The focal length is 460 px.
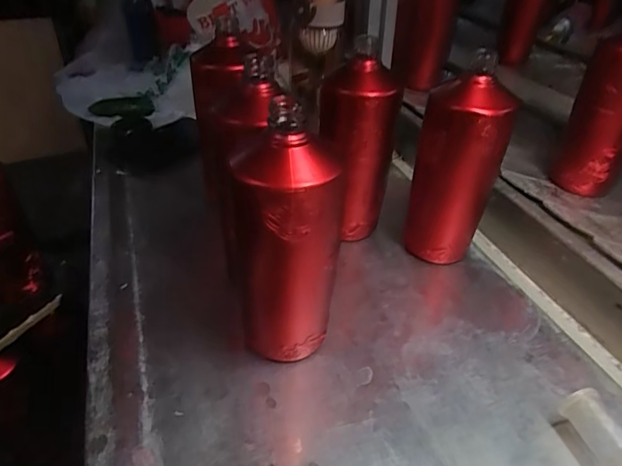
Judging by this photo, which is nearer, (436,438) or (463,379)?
(436,438)

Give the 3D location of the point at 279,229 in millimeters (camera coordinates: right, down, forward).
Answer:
(-21, -3, 302)

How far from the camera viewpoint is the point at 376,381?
38.8 centimetres

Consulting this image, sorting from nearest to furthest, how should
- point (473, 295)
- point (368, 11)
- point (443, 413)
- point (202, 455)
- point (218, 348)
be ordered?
point (202, 455) → point (443, 413) → point (218, 348) → point (473, 295) → point (368, 11)

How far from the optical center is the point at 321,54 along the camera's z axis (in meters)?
0.731

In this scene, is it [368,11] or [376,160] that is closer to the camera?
[376,160]

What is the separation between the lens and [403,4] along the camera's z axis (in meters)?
0.785

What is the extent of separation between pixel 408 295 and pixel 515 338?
10.9 cm

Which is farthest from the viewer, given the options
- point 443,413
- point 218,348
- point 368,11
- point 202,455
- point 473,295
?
point 368,11

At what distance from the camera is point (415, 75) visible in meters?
0.906

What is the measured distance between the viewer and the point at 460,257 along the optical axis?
53.1 cm

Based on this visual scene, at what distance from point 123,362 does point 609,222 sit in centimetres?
55.6

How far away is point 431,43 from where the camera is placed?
0.887m

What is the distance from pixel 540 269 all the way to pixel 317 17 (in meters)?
0.444

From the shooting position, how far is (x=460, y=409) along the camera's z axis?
14.80 inches

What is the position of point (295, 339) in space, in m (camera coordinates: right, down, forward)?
(-0.013, 0.088, 0.379)

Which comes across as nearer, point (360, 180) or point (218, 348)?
point (218, 348)

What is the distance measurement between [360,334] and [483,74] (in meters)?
0.270

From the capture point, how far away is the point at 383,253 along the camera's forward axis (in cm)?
54.3

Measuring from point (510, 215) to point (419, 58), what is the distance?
1.471 ft

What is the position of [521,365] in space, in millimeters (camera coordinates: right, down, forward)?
(188, 119, 412)

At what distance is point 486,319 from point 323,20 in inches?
18.00

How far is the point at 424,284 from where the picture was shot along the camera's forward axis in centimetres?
50.5
